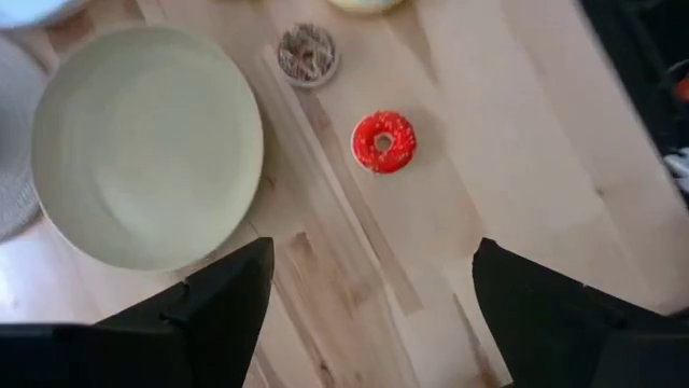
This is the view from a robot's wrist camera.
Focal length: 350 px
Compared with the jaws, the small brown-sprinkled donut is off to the left.
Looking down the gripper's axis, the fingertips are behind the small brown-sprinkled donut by 0.218 m.
